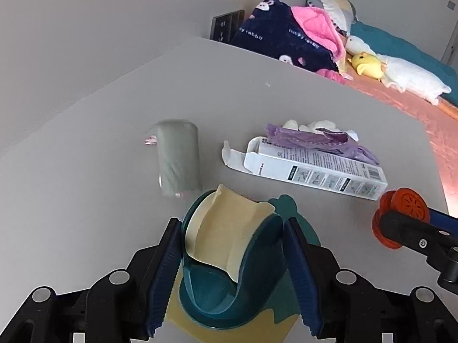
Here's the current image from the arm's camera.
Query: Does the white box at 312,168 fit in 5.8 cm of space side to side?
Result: Yes
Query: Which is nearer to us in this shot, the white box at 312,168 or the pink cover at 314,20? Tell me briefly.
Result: That's the white box.
